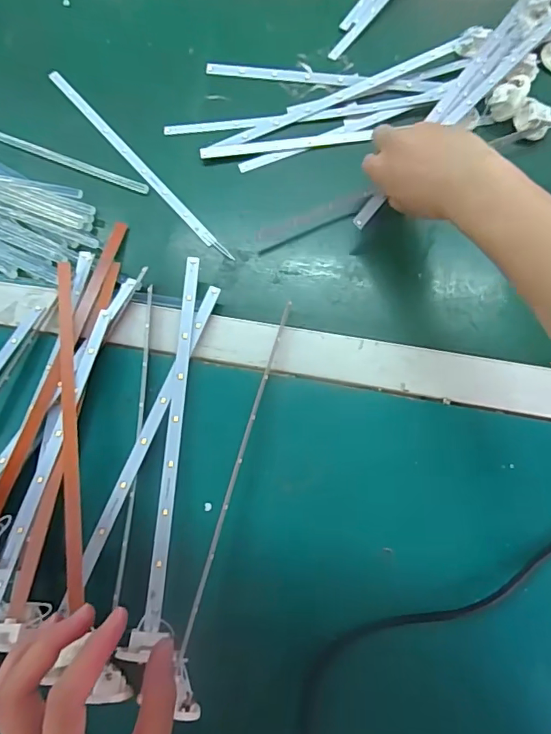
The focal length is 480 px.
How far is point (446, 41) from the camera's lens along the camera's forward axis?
18.62 inches

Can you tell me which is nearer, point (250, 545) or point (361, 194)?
point (250, 545)

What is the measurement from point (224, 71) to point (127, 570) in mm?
471

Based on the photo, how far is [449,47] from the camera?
18.58 inches

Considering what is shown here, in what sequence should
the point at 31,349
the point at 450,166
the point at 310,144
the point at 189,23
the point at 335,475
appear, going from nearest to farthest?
the point at 450,166
the point at 335,475
the point at 31,349
the point at 310,144
the point at 189,23

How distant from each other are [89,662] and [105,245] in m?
0.33

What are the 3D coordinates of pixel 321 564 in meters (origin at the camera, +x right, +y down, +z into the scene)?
(0.032, 0.138, 0.336)

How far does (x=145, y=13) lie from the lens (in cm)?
52.0

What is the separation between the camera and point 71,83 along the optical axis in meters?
0.50

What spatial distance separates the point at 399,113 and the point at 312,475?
0.35 metres

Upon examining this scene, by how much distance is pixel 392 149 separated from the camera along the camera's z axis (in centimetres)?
35.4

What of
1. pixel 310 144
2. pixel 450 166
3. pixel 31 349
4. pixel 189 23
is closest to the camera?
pixel 450 166

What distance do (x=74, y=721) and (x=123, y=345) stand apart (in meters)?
0.25

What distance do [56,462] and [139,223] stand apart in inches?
8.83

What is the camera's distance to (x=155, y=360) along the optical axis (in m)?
0.38

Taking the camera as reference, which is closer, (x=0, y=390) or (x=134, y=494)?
(x=134, y=494)

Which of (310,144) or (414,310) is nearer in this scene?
(414,310)

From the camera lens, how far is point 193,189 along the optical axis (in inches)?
17.72

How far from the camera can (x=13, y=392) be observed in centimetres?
38.7

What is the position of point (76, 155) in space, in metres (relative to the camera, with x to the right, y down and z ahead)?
(-0.192, -0.205, 0.468)

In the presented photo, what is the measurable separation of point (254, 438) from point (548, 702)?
25.4cm

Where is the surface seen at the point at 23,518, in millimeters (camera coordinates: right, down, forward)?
(-169, 102, 324)

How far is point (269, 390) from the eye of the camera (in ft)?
1.22
